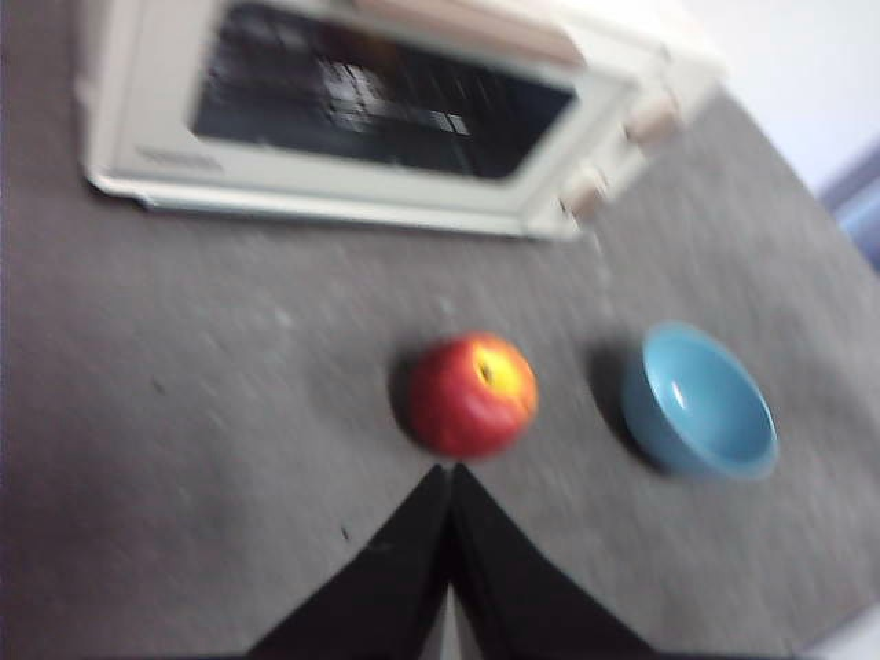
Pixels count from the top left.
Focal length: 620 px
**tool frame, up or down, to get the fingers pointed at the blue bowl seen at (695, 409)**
Down.

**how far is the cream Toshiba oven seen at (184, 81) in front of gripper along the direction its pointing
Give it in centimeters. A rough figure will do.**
22 cm.

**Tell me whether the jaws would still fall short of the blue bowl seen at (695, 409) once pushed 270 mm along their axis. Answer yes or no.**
Yes.

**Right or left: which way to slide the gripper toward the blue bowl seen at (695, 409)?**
Right.

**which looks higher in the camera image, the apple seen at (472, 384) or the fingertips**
The apple seen at (472, 384).

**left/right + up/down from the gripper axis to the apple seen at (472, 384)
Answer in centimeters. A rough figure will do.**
Right by 1 cm, then down by 8 cm.

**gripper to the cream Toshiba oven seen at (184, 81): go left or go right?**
Left.

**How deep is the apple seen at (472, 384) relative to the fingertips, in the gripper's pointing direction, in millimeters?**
211 mm.

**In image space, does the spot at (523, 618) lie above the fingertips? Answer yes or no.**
No.

